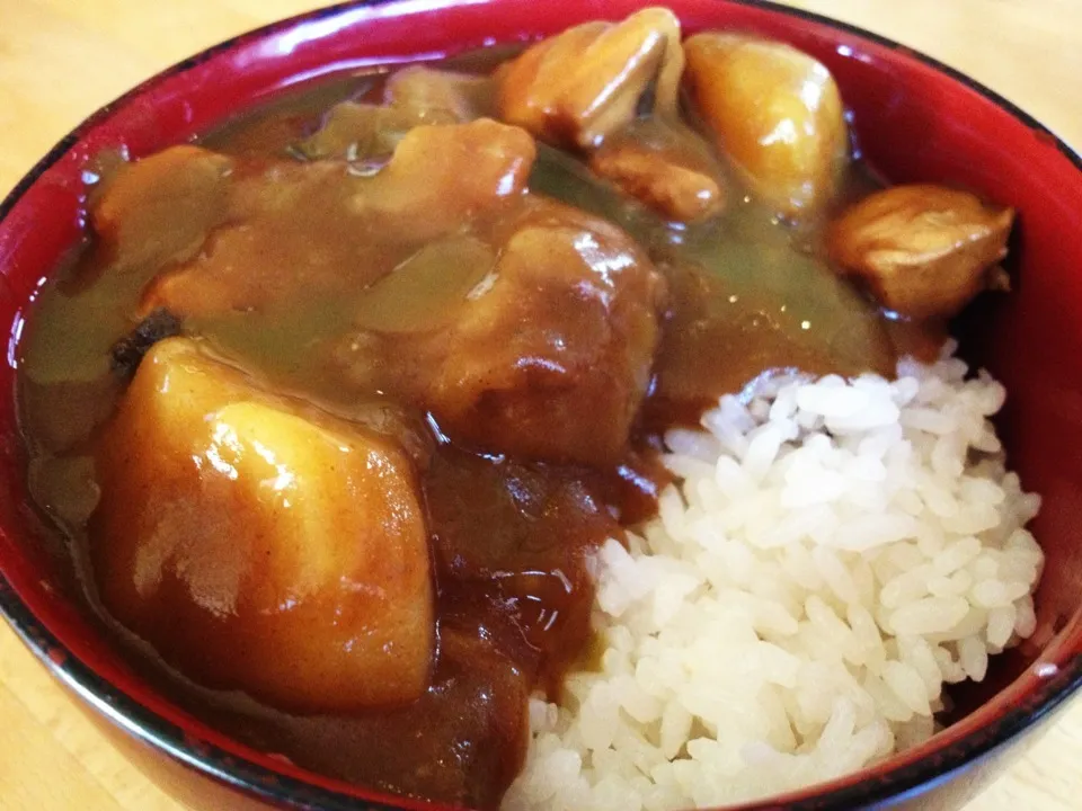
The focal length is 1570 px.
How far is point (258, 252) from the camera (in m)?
0.210
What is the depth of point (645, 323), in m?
0.212
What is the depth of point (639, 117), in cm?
24.1
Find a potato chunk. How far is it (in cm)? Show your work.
Pixel: (263, 541)
Endpoints: (121, 406), (418, 693)
Size in pixels = sqrt((418 - 121)^2 + (693 - 406)^2) = 413 px
Physical size ≈ 4.8 cm
Distance from the camera = focal length * physical size / size in pixels = 1570 * 4.8 / 413 = 18.2 cm
